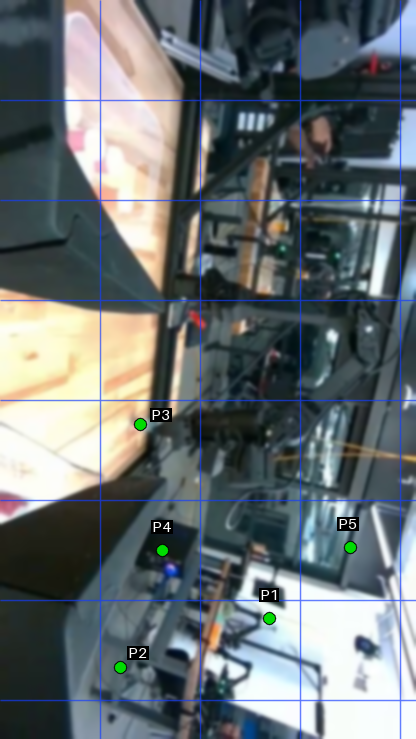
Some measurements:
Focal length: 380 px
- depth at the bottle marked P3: 0.71 meters
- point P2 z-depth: 3.18 meters
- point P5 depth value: 4.91 meters
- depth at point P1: 4.39 meters
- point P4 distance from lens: 3.53 meters
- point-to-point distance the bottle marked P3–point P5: 5.17 meters
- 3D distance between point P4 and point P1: 1.90 meters
